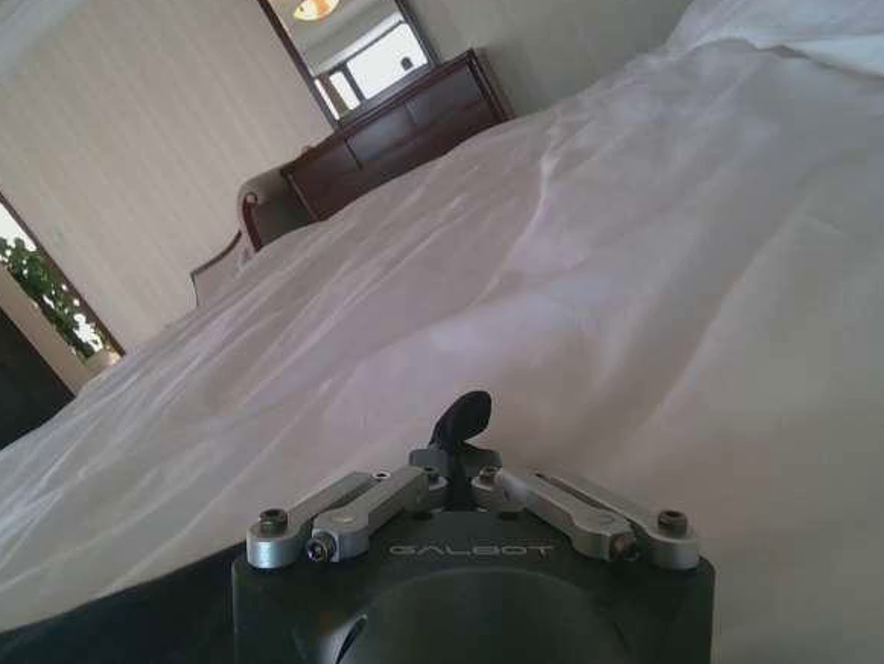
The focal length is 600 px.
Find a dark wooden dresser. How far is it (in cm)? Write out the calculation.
Position in the image: (451, 104)
Edges: (295, 192), (490, 82)
Apparent size = √((490 − 295)² + (192 − 82)²) = 224 px
True size ≈ 110.9 cm
Depth = focal length × true size ÷ apparent size = 600 × 110.9 ÷ 224 = 297.1 cm
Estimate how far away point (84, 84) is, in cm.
346.0
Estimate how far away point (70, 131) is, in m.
3.594
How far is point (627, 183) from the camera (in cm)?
41.9
